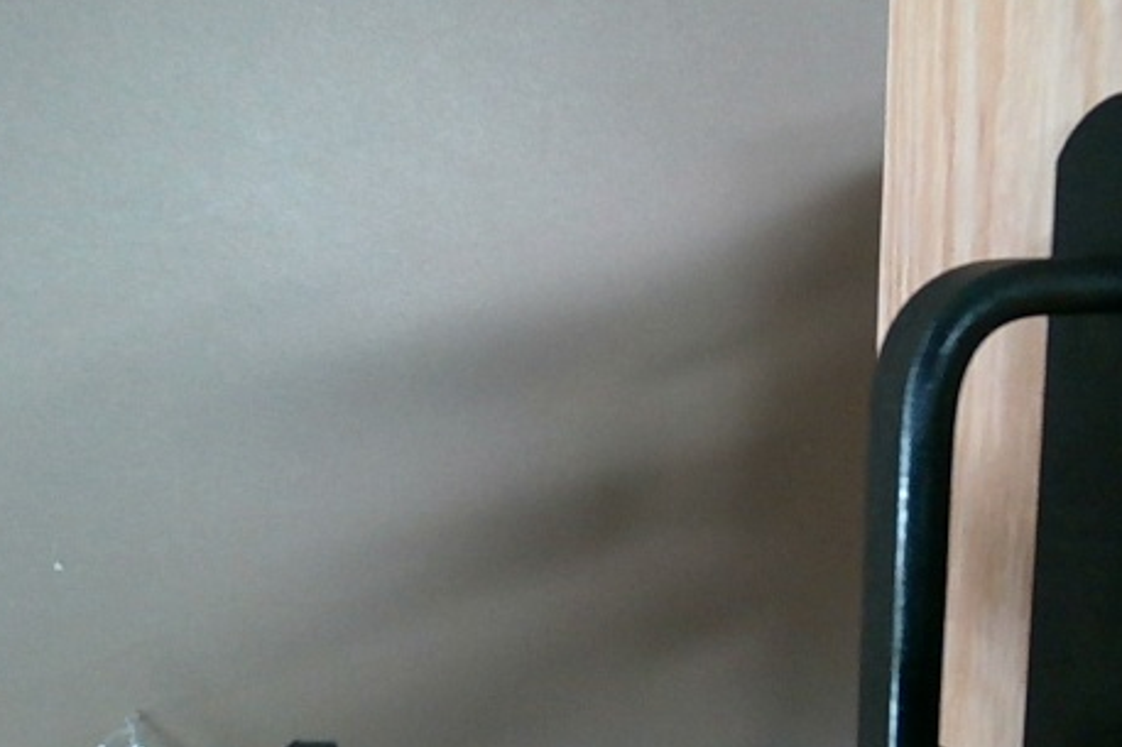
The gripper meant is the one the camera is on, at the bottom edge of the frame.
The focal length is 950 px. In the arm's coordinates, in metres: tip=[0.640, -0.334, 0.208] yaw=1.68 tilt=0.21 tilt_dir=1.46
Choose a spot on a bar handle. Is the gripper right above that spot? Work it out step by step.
Bar handle: pixel (907, 618)
Where the gripper would land: (532, 435)
Gap right in the picture ≈ 0.032 m
Gap up in the picture ≈ 0.035 m (measured in the arm's xy plane; from this camera angle, the point appears below the landing spot)
Picture right, in the arm's axes = (cos(yaw), sin(yaw)) = (cos(1.68), sin(1.68)) = (-0.109, 0.994)
Picture up, in the arm's axes = (-sin(yaw), cos(yaw)) = (-0.994, -0.109)
Move = gap right × picture right + gap up × picture up = 0.032 × (-0.109, 0.994) + 0.035 × (-0.994, -0.109) = (-0.038, 0.028) m
Goal = tip + move = (0.640, -0.334) + (-0.038, 0.028) = (0.602, -0.306) m
Distance to move = √((-0.038)² + 0.028²) = 0.047 m
Lined up (within 0.02 m)? 0.047 ≥ 0.02, so no
